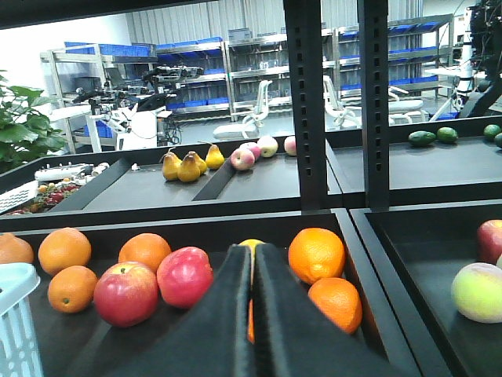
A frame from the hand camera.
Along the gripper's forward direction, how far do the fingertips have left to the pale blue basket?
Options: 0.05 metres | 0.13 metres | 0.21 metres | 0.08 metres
0.21 metres
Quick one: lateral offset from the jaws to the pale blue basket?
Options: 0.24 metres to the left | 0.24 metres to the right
0.24 metres to the left
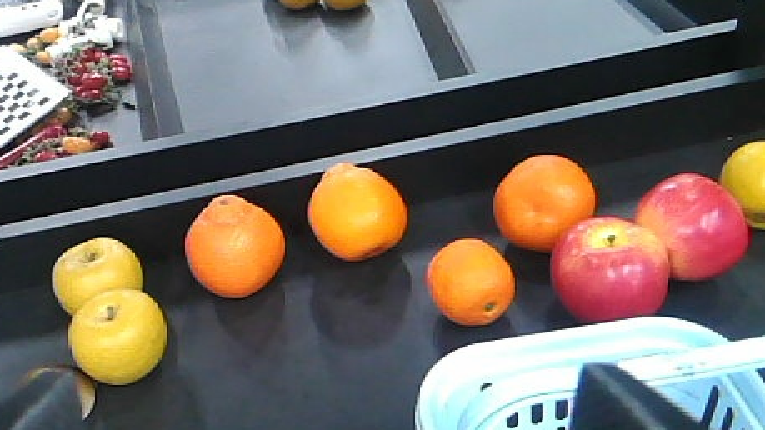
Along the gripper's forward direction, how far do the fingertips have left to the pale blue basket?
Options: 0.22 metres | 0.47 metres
0.22 metres
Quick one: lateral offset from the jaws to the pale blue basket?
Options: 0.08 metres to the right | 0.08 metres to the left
0.08 metres to the right
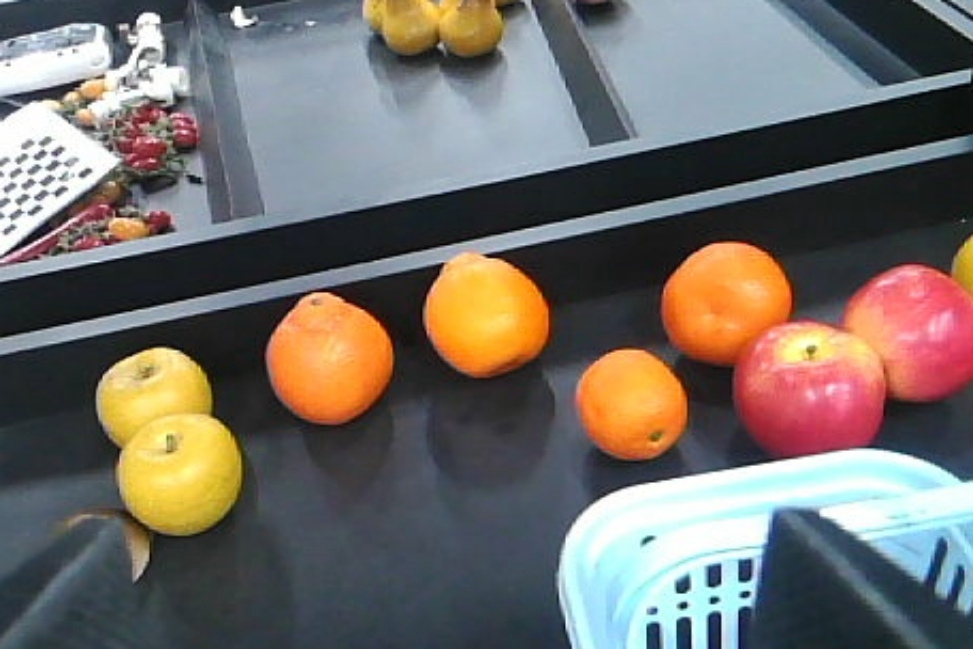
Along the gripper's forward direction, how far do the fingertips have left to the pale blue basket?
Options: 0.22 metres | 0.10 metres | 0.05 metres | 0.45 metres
0.22 metres
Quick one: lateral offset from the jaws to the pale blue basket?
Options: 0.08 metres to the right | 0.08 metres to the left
0.08 metres to the right
